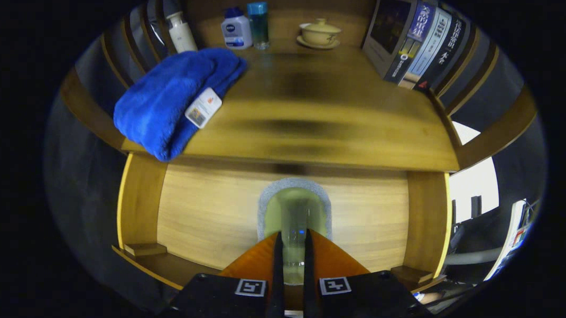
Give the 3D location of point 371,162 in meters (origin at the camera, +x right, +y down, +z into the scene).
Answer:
(0.098, 0.004, 0.176)

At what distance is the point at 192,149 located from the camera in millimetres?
189

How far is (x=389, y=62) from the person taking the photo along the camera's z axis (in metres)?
0.21

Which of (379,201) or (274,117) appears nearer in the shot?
(274,117)

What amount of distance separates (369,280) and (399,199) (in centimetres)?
29.0

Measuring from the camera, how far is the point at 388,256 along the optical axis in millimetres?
228

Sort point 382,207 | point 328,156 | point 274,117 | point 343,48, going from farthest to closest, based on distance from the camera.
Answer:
point 343,48
point 382,207
point 274,117
point 328,156

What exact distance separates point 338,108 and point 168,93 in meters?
0.21

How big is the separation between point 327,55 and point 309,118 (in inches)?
8.05

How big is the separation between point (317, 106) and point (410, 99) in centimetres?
18.4

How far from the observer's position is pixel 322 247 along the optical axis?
10.4 cm

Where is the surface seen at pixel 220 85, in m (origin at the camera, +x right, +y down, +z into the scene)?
(-0.083, -0.110, 0.198)

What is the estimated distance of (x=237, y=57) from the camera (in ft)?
0.61

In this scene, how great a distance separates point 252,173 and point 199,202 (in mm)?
120

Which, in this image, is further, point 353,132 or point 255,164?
point 255,164

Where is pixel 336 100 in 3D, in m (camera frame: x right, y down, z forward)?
(0.072, -0.093, 0.217)

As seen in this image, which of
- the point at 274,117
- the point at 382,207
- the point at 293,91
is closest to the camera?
the point at 274,117

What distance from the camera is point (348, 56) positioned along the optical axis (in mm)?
282

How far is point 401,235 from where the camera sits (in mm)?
242

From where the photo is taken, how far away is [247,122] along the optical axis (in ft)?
0.67

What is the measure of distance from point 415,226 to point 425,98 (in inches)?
11.13

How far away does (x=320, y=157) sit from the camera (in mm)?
180

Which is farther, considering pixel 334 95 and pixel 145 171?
pixel 145 171
